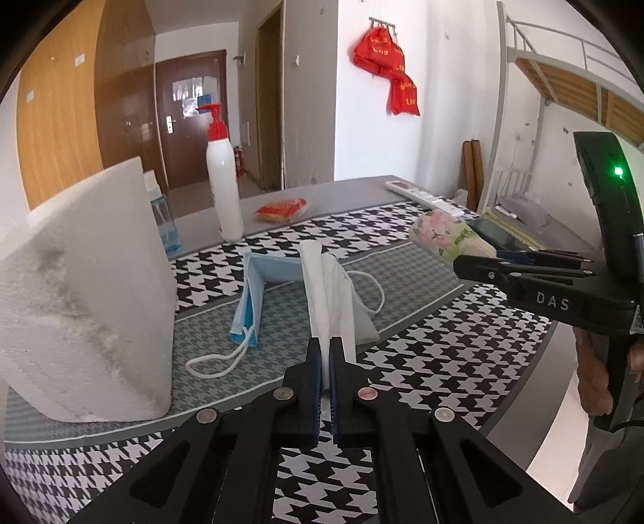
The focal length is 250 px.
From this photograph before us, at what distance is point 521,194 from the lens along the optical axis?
137.2 centimetres

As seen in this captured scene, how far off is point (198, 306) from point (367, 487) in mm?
231

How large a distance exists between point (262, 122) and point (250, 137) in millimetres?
498

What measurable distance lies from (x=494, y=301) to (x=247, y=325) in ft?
0.904

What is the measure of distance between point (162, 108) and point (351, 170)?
302.3 cm

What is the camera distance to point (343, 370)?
9.3cm

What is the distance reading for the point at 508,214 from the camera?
117.5 cm

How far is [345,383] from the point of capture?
3.36 inches

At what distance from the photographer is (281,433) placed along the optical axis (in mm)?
65

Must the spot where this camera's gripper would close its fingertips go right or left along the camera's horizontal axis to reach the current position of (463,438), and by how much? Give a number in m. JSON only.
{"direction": "right", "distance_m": 0.041}

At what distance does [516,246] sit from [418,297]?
0.261 meters

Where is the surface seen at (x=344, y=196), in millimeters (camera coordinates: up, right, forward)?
(169, 41, 481)

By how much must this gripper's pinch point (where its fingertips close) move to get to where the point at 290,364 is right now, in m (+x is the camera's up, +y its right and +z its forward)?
(-0.034, -0.027, 0.064)

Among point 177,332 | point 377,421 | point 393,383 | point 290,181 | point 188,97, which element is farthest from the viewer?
point 188,97

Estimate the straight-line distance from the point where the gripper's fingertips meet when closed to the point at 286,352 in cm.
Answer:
8.3

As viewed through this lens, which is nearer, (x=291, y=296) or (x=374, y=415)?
(x=374, y=415)

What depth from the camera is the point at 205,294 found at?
256mm

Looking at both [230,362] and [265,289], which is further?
[265,289]

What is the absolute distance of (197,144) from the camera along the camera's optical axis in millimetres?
2829

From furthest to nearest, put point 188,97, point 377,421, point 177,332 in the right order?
1. point 188,97
2. point 177,332
3. point 377,421

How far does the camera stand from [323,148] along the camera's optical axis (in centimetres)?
136.9

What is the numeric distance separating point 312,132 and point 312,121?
0.081 m

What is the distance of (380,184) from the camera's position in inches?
22.07

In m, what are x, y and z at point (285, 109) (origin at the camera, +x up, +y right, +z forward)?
(1.365, -0.309, 1.618)

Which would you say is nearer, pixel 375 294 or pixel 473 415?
pixel 473 415

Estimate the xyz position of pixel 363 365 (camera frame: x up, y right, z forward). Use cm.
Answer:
(-6.9, 3.3, 19.3)

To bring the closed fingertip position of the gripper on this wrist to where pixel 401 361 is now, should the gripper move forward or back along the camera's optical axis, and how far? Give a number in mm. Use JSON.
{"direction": "forward", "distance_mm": 64}
